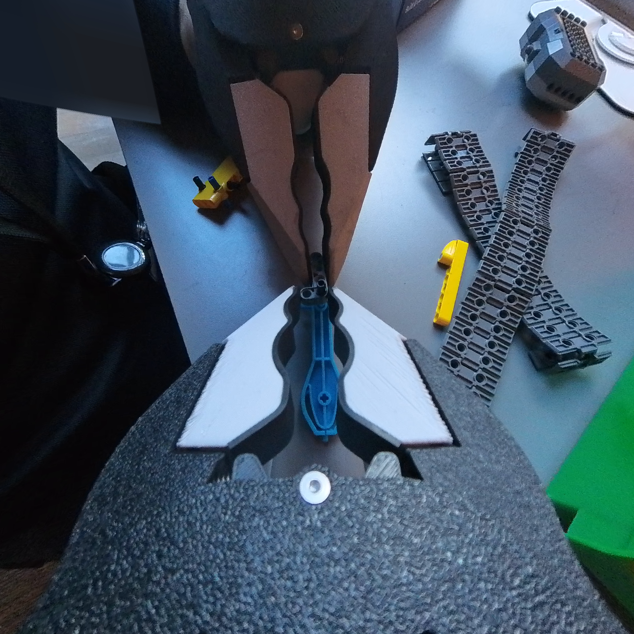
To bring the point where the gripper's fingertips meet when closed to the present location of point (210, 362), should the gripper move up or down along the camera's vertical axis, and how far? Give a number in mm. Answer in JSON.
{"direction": "down", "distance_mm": 29}

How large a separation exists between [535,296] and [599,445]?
9.2cm

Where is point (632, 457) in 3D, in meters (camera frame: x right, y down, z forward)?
(0.142, 0.063, 0.119)

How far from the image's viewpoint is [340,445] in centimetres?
14.7

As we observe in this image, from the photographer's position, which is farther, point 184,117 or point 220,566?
point 184,117

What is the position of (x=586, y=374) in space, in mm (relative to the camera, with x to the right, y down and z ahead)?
(174, 37, 171)

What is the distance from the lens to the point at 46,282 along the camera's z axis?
15.8cm

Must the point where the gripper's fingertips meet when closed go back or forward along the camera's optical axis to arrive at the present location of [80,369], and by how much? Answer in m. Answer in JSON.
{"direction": "forward", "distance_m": 0.024}

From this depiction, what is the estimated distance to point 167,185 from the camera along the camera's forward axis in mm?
207

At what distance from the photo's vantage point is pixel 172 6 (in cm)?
16.9

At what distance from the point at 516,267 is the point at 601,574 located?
0.517 ft

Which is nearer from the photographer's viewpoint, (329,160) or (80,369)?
(329,160)

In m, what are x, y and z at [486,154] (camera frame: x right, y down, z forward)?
(0.156, -0.149, 0.244)

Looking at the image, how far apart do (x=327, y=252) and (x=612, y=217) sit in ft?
0.85

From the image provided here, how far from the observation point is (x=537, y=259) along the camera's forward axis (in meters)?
0.18

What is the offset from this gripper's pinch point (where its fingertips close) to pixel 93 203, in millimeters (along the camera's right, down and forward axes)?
(-165, -70, 44)

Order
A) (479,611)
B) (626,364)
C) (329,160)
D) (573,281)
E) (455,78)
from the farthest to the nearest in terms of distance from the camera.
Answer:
(455,78), (573,281), (626,364), (329,160), (479,611)

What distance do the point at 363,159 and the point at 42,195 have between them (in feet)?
0.75

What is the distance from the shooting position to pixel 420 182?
22.6 cm

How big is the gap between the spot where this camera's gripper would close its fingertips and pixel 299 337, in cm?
3.3

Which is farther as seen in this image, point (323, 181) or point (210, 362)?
point (323, 181)

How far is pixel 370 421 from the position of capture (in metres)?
0.07

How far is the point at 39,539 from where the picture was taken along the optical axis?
0.21m

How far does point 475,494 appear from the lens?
0.178ft

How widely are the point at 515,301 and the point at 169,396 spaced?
19.9 centimetres

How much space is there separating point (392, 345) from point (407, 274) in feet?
0.37

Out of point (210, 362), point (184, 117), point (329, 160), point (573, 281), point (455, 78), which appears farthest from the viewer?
point (455, 78)
